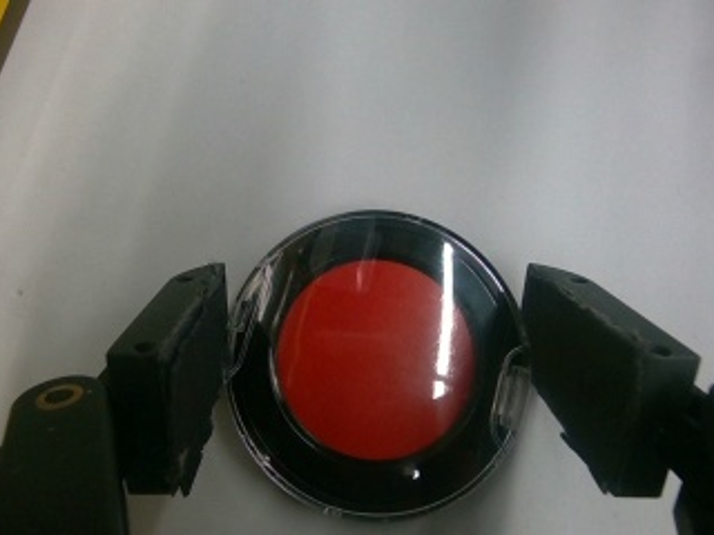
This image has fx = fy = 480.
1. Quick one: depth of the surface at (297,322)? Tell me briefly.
About 87 mm from the camera.
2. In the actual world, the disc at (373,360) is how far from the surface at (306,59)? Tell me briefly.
About 77 mm.
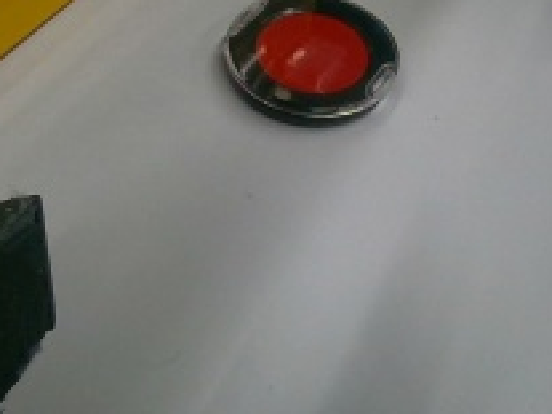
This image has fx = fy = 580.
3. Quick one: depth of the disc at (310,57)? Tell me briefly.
About 199 mm from the camera.
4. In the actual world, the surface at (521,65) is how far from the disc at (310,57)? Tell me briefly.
About 83 mm.
